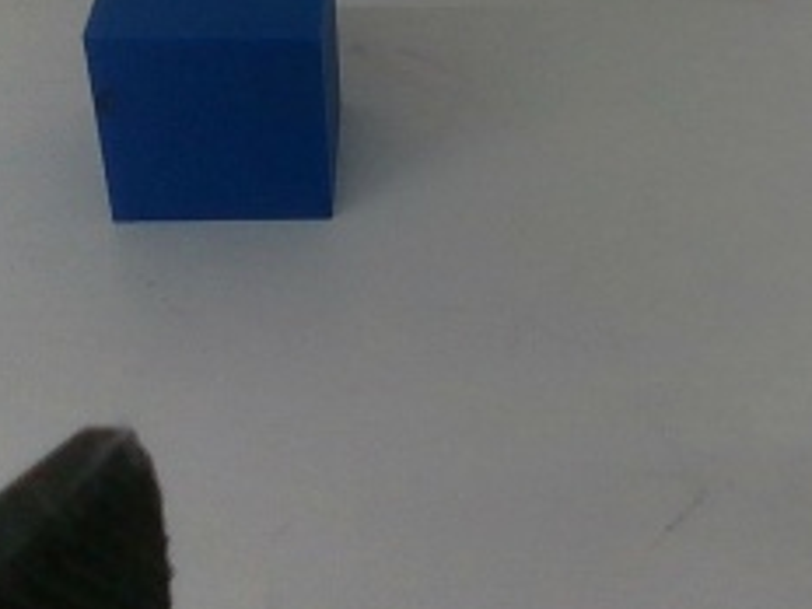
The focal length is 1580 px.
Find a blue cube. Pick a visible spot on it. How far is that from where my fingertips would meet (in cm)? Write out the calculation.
Where the fingertips would meet: pixel (659, 534), depth ≈ 11.9 cm
Blue cube: pixel (211, 71), depth ≈ 35.6 cm
Forward = object depth − fingertip depth = 35.6 − 11.9 = 23.7 cm
Right of the fingertips ≈ -8.8 cm
Down from the fingertips ≈ -4.1 cm
Straight-line distance = √(forward² + right² + down²) = √(23.7² + (-8.8)² + (-4.1)²) = 25.6 cm
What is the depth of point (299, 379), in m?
0.34
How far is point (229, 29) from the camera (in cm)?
35.5
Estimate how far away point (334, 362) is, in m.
0.34
